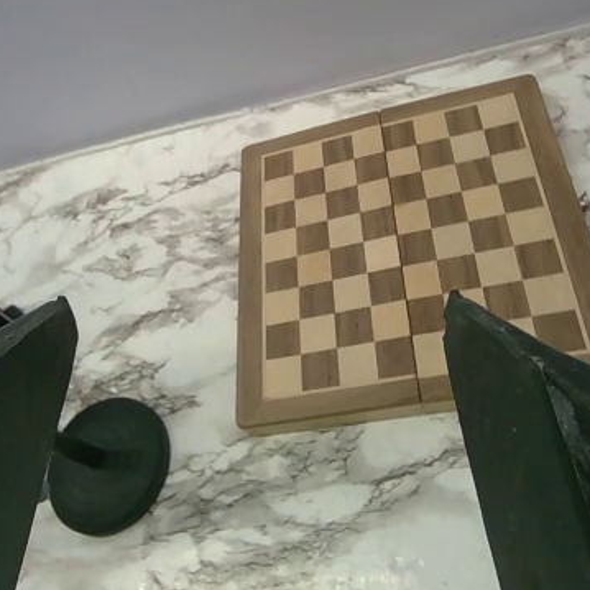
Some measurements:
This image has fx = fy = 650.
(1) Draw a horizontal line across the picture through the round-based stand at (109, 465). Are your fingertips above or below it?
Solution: Above.
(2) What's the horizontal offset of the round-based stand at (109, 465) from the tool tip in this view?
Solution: Left: 5.4 inches.
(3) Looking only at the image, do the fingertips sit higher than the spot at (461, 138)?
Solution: No.
